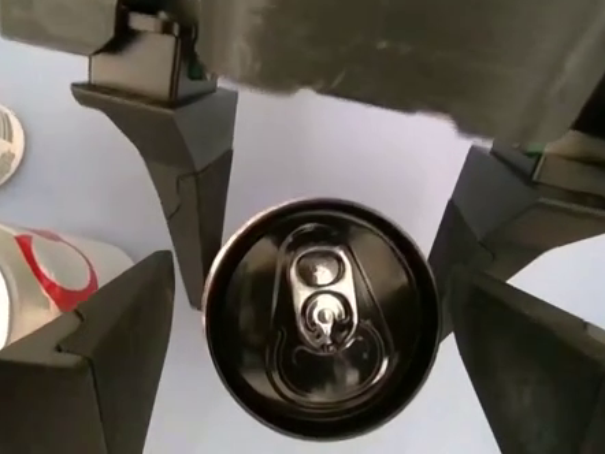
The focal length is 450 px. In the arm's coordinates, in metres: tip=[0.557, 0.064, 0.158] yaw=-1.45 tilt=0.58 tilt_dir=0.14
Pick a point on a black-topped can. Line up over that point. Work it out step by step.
Black-topped can: pixel (320, 309)
Going straight down, the gripper lands at: (315, 292)
Offset right in the picture ≈ 0.001 m
Offset up in the picture ≈ -0.005 m
Picture right, in the arm's axes = (cos(yaw), sin(yaw)) = (cos(-1.45), sin(-1.45)) = (0.121, -0.993)
Picture up, in the arm's axes = (-sin(yaw), cos(yaw)) = (0.993, 0.121)
Move = offset right × picture right + offset up × picture up = 0.001 × (0.121, -0.993) + (-0.005) × (0.993, 0.121) = (-0.005, -0.002) m
New position = tip + move = (0.557, 0.064) + (-0.005, -0.002) = (0.552, 0.062) m
Distance to move = √((-0.005)² + (-0.002)²) = 0.005 m
Lined up already (within 0.02 m)? 0.005 < 0.02, so yes
